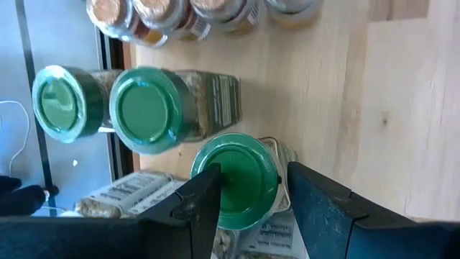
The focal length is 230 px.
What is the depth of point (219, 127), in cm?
15.7
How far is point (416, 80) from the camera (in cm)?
20.2
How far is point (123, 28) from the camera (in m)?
0.177
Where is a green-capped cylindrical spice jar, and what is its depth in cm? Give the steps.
Position in the image: (171, 107)
Endpoints: (175, 73), (175, 145)
Size in the image = 145 - 73 = 72 px
Real size: about 3.6 cm
Depth = focal length * real size / size in the image = 230 * 3.6 / 72 = 11.5 cm
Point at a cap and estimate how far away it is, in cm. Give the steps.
Position in the image: (233, 150)
Endpoints: (216, 138), (260, 219)
Size in the image = sqrt((260 - 216)^2 + (219 - 138)^2) = 92 px
Real size: about 4.1 cm
Depth = focal length * real size / size in the image = 230 * 4.1 / 92 = 10.2 cm
